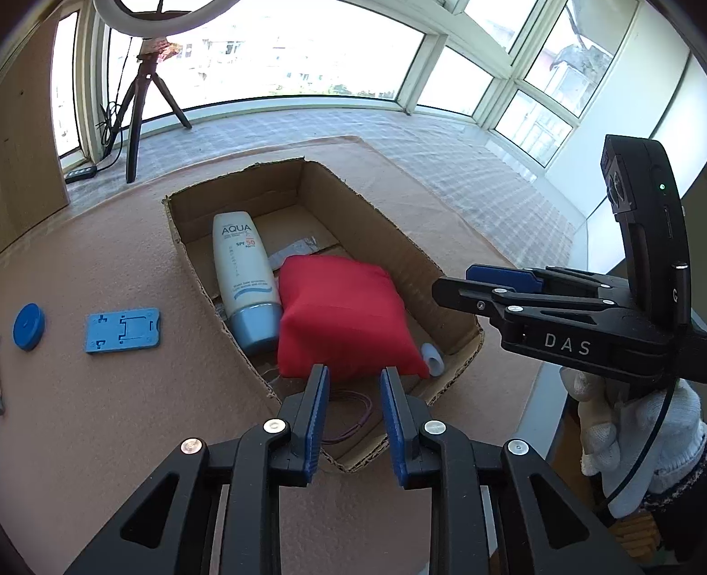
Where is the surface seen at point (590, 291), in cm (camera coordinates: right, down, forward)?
(15.1, 0.1, 13.0)

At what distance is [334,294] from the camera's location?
19.8 centimetres

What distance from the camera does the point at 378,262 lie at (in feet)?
0.901

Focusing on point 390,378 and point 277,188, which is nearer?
point 390,378

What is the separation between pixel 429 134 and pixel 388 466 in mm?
822

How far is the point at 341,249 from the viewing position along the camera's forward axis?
0.299 meters

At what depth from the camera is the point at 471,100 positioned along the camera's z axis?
1.072 metres

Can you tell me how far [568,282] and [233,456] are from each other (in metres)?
0.201

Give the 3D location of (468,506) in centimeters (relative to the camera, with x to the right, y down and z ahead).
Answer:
(2.4, 4.6, 4.1)

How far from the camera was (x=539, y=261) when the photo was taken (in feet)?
1.530

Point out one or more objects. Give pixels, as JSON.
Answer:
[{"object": "purple cord", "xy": [353, 414]}]

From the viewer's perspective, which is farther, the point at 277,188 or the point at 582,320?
the point at 277,188

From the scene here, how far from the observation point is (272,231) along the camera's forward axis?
28.3cm

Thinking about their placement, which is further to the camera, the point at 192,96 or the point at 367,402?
the point at 192,96

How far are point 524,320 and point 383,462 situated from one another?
6.07 inches

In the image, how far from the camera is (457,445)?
6.3cm

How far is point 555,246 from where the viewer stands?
22.07 inches

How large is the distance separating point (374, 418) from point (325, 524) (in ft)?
0.304
